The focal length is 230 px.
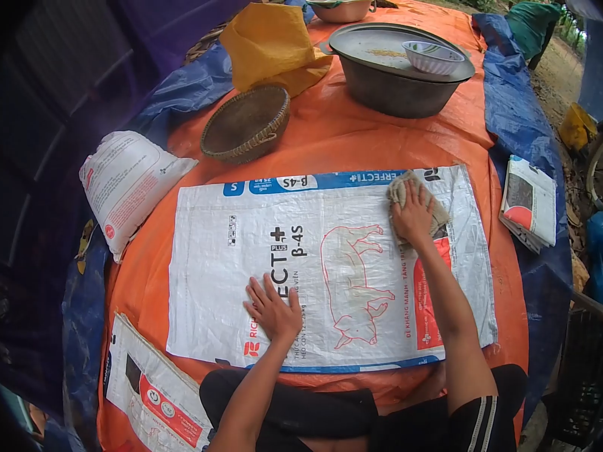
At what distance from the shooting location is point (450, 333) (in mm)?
302

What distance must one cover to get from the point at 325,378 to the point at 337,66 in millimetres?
1119

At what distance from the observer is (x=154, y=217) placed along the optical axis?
26.63 inches

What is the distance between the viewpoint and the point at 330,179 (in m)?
0.60

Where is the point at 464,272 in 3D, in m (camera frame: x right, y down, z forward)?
(0.404, 0.118, 0.466)

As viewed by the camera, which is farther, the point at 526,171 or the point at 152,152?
the point at 152,152

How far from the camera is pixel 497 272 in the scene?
444mm

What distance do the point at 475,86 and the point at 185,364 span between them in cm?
152.2

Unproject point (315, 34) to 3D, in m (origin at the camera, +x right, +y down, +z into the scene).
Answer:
(0.067, -1.159, 1.041)

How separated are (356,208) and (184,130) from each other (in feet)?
2.43

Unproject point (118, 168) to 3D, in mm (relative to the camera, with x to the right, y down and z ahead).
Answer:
(-593, -183, 555)

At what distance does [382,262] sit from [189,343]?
538mm

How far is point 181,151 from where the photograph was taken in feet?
2.62

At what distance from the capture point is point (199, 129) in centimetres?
81.2

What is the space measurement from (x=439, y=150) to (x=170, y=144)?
0.97 m

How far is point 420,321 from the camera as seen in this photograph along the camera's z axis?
1.490 ft

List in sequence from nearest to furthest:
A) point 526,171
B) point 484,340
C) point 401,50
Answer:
point 484,340 < point 526,171 < point 401,50

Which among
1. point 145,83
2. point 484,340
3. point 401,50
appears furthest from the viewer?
point 145,83

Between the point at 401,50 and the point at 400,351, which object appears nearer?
the point at 400,351

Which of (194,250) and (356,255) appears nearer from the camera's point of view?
(356,255)

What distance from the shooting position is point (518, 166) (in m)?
0.47

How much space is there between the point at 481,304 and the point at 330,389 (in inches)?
16.17

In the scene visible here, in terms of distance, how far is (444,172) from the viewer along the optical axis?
541 mm
